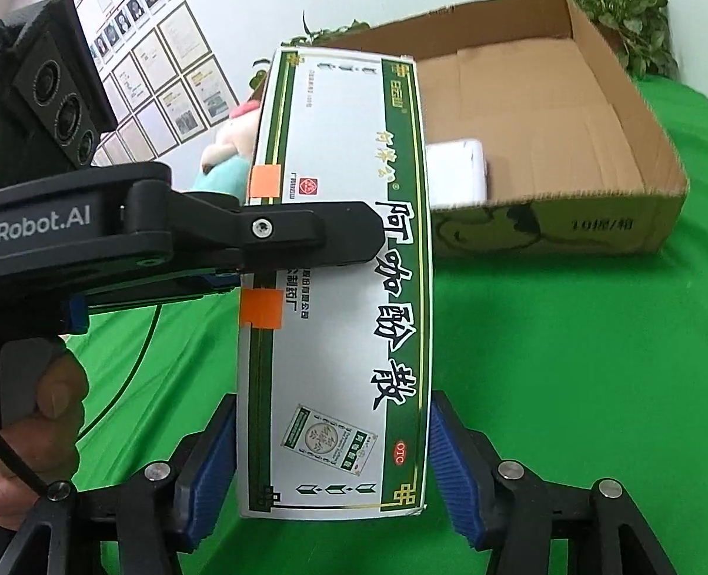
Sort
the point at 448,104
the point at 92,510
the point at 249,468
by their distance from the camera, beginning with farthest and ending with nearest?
the point at 448,104
the point at 249,468
the point at 92,510

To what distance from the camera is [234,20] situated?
1.325 m

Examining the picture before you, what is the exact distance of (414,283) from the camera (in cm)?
12.5

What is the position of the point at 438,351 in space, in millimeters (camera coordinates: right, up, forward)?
(52, -38, 215)

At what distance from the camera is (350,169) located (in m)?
0.129

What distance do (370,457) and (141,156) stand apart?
283.6 cm

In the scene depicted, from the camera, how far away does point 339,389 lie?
0.115 metres

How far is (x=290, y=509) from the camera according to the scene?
0.105m

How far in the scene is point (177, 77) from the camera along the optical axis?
1.659 meters

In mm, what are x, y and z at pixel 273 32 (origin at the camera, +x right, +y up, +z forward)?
(-345, 1168, 1331)

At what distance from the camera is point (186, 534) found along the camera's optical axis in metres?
0.059

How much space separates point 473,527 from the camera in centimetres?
6.8

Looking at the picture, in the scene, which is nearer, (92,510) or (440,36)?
(92,510)

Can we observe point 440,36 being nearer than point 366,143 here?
No

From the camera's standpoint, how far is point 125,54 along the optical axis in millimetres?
1623

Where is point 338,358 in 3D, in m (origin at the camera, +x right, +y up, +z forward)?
(-0.005, -0.023, 0.116)

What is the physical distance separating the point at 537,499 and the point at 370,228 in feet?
0.308

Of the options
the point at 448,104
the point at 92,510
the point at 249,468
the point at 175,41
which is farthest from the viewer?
the point at 175,41

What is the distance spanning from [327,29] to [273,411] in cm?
161.4

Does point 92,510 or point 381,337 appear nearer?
point 92,510

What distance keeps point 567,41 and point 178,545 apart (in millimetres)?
601

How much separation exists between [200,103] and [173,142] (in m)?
0.438
